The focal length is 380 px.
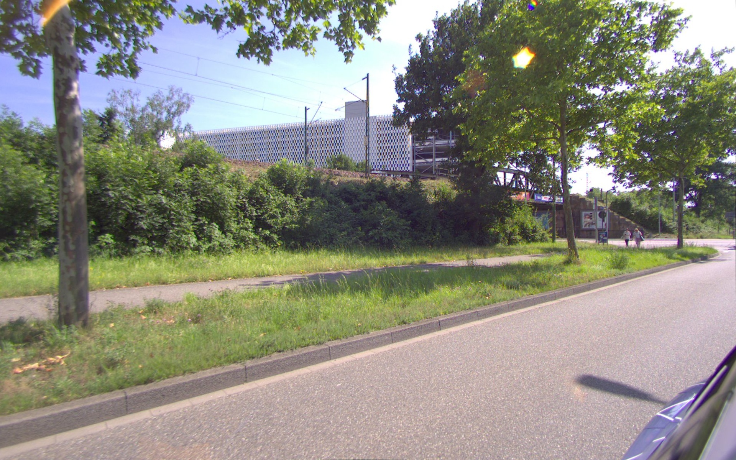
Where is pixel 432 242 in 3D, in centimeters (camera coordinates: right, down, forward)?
(455, 106, 2499)

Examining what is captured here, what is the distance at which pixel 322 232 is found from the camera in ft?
62.8

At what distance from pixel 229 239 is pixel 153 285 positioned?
22.2ft

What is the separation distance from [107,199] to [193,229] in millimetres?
2977

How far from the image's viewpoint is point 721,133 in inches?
872

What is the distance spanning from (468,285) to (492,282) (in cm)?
84

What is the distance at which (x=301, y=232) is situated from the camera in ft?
62.6

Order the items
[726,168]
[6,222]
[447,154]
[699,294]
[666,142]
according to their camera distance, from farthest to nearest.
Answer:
[726,168] → [447,154] → [666,142] → [6,222] → [699,294]

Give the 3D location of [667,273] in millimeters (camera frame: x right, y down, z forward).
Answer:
(10101, 1544, 12633)

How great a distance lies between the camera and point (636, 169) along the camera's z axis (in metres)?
25.3

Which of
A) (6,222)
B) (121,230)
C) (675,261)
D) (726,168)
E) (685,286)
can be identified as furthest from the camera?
(726,168)

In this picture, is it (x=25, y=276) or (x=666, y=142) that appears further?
(x=666, y=142)

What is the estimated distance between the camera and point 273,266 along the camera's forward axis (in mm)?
12163

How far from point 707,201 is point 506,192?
243ft

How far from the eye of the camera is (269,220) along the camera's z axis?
58.7ft

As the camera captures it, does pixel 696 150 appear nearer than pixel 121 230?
No

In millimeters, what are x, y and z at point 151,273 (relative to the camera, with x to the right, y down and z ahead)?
(-5791, 1258, 10411)

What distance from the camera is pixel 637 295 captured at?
8450 mm

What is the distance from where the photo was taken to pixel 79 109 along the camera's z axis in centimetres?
440

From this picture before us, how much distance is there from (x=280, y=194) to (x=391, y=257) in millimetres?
6992

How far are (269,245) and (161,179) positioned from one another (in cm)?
523

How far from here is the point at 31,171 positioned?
1335 centimetres

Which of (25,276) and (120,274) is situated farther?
(120,274)
